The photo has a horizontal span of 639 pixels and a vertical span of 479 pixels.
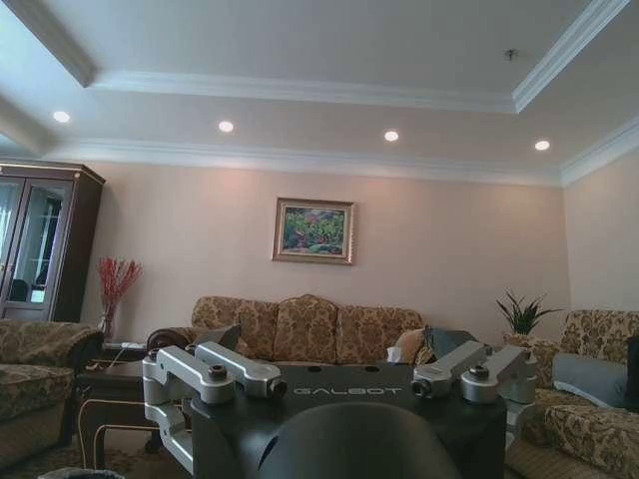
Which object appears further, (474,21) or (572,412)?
(474,21)

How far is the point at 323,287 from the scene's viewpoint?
3.742m

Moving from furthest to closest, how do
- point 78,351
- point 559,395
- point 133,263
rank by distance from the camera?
point 133,263 → point 78,351 → point 559,395

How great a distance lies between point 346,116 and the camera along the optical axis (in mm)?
3308

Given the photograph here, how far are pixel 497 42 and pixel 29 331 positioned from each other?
11.077 feet

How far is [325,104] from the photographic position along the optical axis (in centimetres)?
315.2

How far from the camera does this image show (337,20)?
94.50 inches

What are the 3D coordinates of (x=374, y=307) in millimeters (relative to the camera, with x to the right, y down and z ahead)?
(535, 580, 3460)

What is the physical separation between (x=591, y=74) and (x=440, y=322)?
6.860 ft

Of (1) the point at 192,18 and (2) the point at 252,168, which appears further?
(2) the point at 252,168

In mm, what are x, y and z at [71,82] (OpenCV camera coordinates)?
(-1908, -1260, 3028)

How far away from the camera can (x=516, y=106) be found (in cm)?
306.3

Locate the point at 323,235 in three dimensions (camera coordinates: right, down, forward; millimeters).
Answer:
(93, -73, 3840)

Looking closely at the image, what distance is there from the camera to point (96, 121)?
11.847 feet

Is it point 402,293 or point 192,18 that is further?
point 402,293

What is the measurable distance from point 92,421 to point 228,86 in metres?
2.471

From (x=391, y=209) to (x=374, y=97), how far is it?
3.981 feet

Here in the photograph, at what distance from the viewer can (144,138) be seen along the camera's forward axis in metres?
3.903

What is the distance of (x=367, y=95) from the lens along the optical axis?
306.8 centimetres

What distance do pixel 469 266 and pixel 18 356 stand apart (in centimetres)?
358.0

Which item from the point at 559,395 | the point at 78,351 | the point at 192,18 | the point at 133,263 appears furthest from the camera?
the point at 133,263

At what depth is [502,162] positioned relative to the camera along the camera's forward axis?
13.025 ft

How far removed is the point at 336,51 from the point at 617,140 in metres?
2.564
